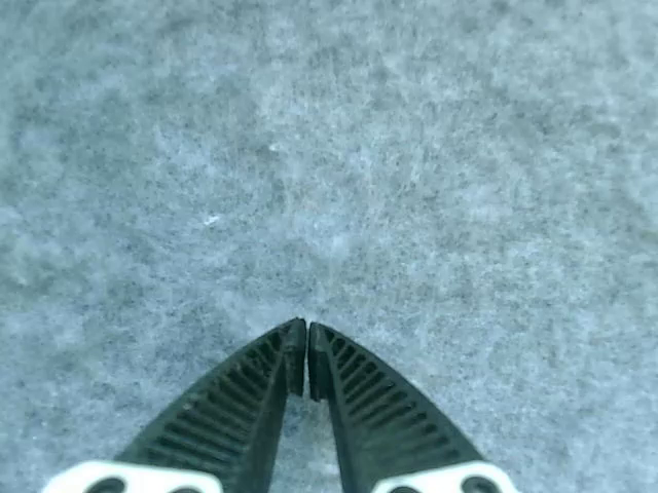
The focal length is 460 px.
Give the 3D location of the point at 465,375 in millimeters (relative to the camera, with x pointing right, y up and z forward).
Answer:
(35, -36, 131)

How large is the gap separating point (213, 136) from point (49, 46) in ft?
0.207

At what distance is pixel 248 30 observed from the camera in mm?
148

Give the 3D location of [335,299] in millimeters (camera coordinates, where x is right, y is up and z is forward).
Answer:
(-1, -15, 135)

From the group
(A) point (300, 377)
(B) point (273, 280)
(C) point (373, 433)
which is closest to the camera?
(C) point (373, 433)

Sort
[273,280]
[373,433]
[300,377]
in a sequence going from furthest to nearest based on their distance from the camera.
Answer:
1. [273,280]
2. [300,377]
3. [373,433]

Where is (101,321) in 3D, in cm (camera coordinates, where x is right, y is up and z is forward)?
(-7.0, -2.2, 13.6)

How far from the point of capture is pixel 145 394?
0.133 metres

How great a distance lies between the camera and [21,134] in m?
0.145

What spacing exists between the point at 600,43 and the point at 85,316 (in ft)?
0.579

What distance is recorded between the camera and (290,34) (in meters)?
0.148

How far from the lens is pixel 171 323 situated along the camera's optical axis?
0.136 m

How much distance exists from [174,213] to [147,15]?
0.066 metres

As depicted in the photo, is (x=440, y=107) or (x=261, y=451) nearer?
(x=261, y=451)

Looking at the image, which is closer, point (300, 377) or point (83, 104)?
point (300, 377)

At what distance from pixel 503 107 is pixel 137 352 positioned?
131mm

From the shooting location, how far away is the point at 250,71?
0.479 feet

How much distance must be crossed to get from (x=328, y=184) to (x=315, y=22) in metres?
0.053

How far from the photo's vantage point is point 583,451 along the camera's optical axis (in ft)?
0.419

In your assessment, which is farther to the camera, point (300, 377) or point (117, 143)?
point (117, 143)

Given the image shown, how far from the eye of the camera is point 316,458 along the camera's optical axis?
0.423 ft

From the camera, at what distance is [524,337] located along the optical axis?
132mm

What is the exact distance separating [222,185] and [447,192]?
68 mm
